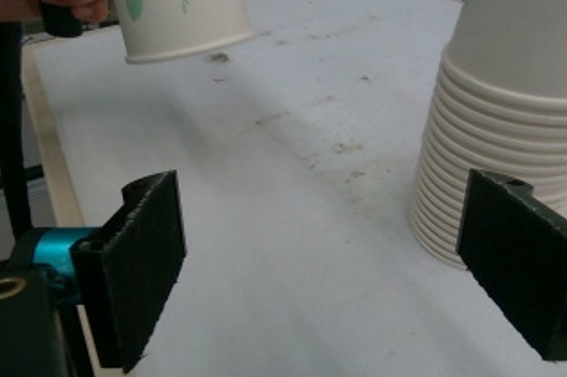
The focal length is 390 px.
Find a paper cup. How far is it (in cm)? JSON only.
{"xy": [172, 29], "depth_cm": 18.3}
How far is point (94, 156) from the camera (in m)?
0.286
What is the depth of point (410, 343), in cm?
17.1
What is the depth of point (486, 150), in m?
0.155
